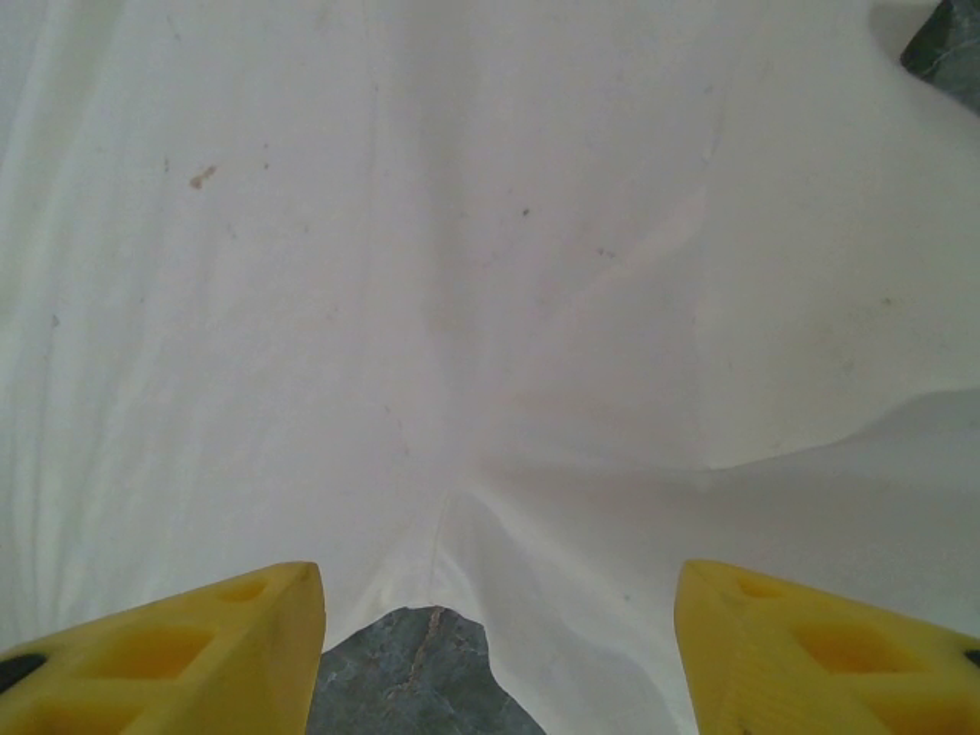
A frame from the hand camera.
In 3D, how far are the fingertips from the cloth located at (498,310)? I need it in centimeters.
About 10.2cm.
